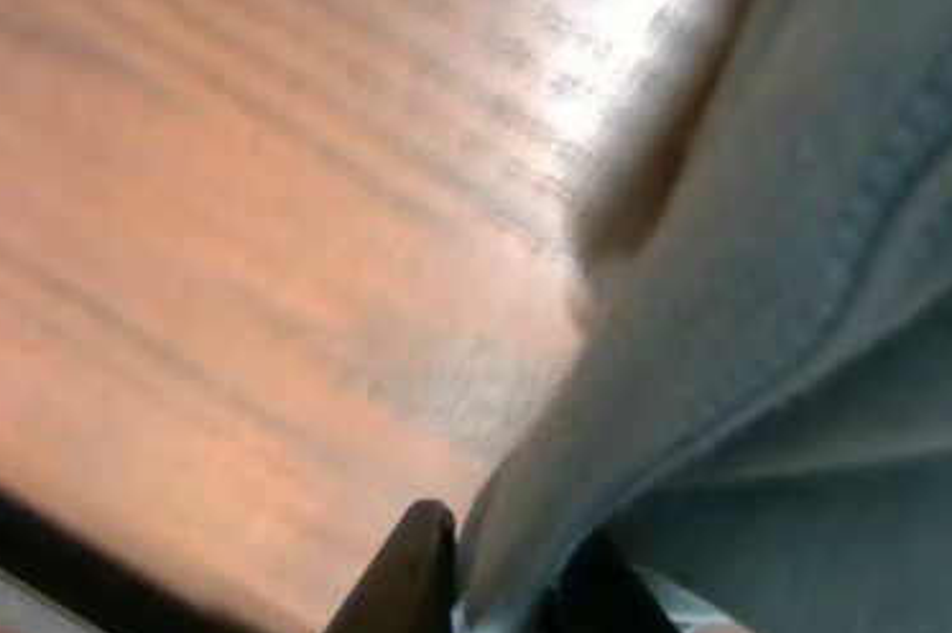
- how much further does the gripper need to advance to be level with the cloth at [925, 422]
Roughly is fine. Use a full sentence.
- Along the tool axis, the cloth at [925, 422] sits beyond the tool tip by 9 mm.
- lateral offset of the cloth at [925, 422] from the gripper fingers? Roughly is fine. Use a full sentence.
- I need to move sideways to line up with the cloth at [925, 422], and the move is 52 mm right.
